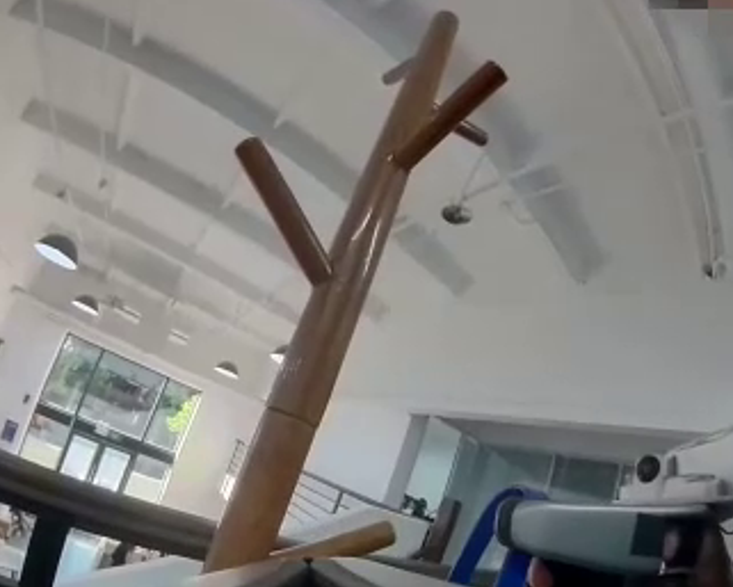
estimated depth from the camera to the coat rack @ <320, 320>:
0.187 metres
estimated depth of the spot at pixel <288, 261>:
4.647 metres
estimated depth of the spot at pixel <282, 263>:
4.700 metres
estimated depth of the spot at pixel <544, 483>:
4.207 metres
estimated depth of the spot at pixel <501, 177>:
2.734 metres
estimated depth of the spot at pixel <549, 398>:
3.230 metres
